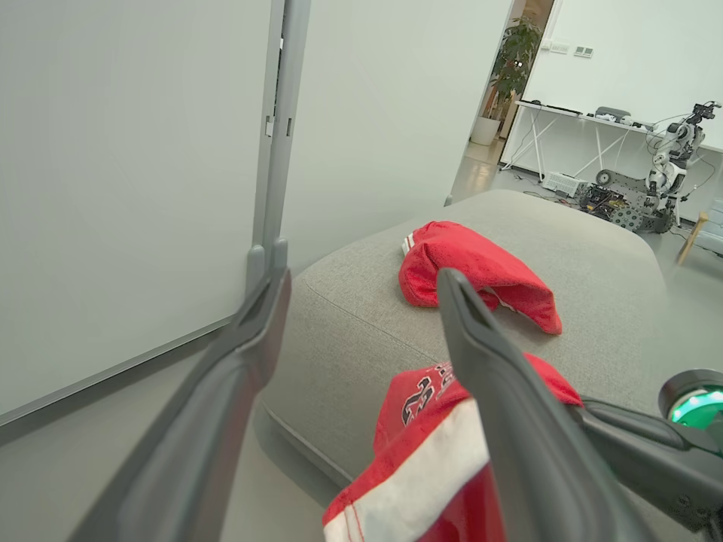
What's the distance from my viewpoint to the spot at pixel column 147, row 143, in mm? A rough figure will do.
501
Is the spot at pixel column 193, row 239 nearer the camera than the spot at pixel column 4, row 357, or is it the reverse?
spot at pixel column 4, row 357
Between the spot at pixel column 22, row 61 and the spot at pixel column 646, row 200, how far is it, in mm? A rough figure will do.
3217
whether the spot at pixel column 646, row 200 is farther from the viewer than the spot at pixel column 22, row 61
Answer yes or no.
Yes.
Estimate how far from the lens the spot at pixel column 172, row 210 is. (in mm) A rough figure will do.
579
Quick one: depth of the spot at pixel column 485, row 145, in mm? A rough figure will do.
4803
